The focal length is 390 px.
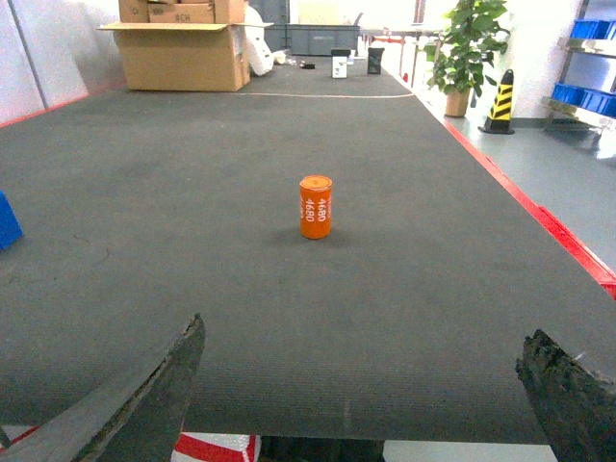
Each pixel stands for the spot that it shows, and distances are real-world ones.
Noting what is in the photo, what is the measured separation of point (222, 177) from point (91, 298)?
390 millimetres

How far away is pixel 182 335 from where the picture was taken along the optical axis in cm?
8.7

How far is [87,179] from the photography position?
2.489 feet

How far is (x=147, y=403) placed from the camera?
68 millimetres

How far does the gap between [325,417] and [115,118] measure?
1173 millimetres

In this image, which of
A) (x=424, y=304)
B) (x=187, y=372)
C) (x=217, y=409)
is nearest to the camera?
(x=187, y=372)

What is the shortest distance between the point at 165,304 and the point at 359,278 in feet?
0.755

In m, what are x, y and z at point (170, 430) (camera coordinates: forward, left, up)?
(0.080, 0.029, -0.040)

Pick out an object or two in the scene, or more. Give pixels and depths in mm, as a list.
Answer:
- orange cap (316, 206): 528 mm

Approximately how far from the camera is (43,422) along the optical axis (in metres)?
0.362

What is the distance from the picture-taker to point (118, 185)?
2.410 ft

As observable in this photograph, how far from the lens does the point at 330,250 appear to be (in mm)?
533

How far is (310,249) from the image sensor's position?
53.2cm

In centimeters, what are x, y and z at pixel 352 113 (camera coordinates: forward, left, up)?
(127.2, -13.8, 42.0)

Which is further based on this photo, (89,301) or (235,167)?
(235,167)

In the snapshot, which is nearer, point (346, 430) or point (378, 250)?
point (346, 430)

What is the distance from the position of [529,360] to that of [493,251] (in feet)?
1.598

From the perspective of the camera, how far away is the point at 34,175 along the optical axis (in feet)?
2.554
